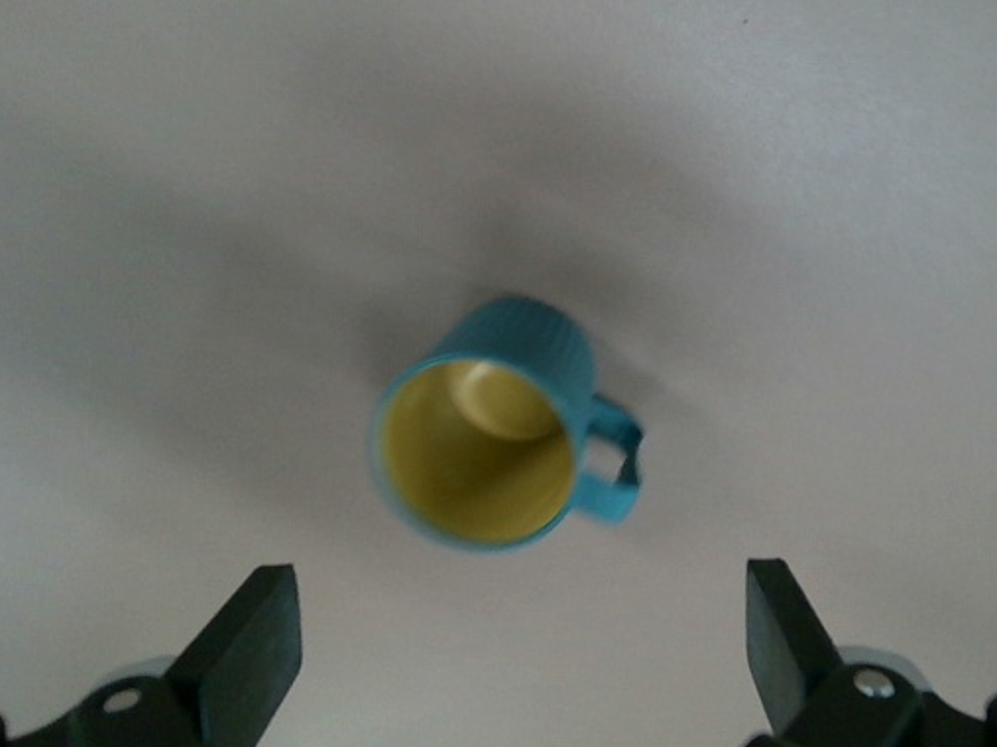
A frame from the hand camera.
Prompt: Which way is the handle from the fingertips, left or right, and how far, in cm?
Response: Right 2.5cm.

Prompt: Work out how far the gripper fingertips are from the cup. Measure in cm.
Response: 22.1cm.

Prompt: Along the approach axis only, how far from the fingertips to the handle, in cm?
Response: 13.9cm.

